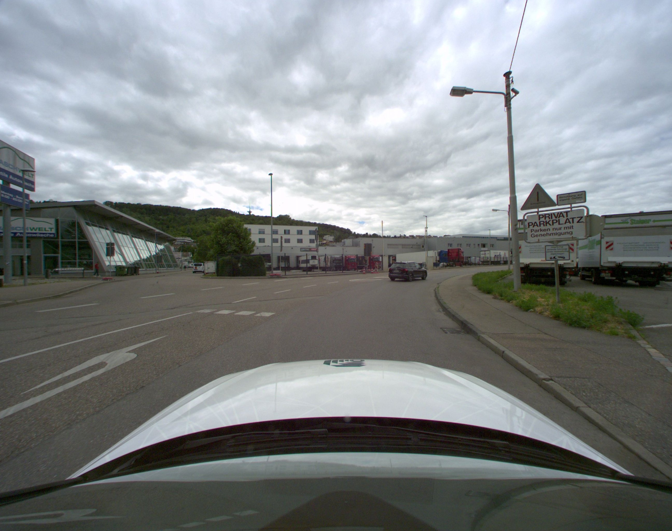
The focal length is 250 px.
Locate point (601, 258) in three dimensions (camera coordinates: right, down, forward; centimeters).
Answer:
(1307, -28, 1262)

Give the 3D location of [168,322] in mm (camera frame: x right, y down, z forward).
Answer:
(-4398, 1464, 6411)

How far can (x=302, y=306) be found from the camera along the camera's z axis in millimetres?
8739

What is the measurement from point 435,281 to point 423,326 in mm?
14270

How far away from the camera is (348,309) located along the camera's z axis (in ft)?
27.9

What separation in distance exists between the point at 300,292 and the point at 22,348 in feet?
29.0

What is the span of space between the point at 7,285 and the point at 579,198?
103 ft

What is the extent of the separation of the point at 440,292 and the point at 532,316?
5.75 metres

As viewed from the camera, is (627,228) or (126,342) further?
(627,228)

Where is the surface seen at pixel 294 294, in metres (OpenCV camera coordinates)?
(-2.16, 1.44, 11.89)

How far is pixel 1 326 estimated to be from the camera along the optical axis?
19.2 feet

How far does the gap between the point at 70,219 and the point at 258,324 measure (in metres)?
40.1

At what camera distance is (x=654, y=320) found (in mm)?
5552

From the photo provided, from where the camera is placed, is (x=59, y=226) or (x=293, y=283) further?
(x=59, y=226)

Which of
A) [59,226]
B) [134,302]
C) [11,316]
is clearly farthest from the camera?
[59,226]

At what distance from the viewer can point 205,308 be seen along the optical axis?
8.43 m

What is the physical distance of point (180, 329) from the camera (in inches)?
228

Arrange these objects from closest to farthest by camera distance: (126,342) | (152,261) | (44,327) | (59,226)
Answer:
(126,342) → (44,327) → (59,226) → (152,261)

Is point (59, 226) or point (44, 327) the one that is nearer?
point (44, 327)

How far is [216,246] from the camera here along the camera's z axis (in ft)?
120

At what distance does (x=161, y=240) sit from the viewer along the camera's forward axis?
66487mm

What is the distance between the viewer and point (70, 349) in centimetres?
440

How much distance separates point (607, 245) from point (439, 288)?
325 inches
